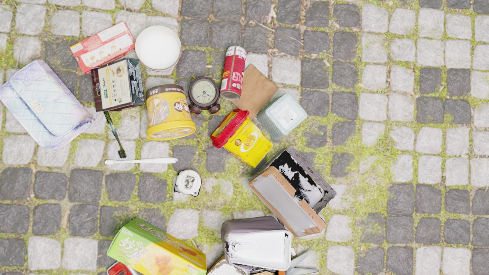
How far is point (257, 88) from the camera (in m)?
0.918
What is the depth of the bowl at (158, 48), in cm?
88.8
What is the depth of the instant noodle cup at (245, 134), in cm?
87.7
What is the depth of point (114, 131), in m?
0.881
